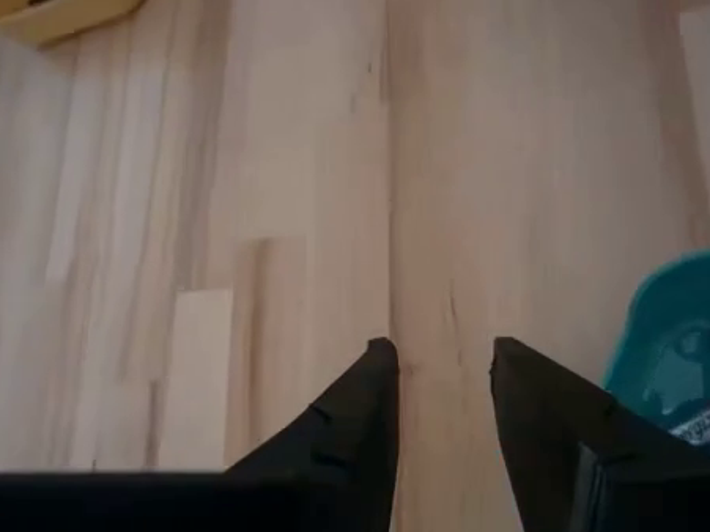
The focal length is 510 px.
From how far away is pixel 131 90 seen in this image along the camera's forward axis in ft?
1.207

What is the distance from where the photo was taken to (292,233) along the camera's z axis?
0.919 ft

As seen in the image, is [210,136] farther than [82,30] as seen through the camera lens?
No

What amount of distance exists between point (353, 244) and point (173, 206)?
0.129m

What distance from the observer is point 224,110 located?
1.065 feet

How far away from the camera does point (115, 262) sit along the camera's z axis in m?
0.333

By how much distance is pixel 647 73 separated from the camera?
219 mm

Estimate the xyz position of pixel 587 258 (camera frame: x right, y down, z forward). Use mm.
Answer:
(100, -3, 212)

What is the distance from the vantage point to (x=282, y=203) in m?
0.288

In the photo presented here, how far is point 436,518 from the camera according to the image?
0.213 m

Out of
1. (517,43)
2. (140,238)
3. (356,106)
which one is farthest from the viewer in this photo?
(140,238)

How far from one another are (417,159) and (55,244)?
0.261 meters

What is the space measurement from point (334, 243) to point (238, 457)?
12.0cm

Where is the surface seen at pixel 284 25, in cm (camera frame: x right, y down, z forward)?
(-4.3, -14.8, 32.0)

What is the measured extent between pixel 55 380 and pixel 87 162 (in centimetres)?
14.9

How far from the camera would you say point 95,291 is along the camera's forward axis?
0.334 m

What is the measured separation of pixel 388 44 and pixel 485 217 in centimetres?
11.9

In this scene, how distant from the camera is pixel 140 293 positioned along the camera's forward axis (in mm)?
318

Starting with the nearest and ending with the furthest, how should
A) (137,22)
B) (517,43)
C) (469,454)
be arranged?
(469,454) < (517,43) < (137,22)

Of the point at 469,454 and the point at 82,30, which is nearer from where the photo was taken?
the point at 469,454

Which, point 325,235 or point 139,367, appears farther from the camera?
point 139,367

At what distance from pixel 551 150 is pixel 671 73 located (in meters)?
0.060

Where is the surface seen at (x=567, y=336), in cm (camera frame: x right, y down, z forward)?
(8.9, 2.9, 20.8)
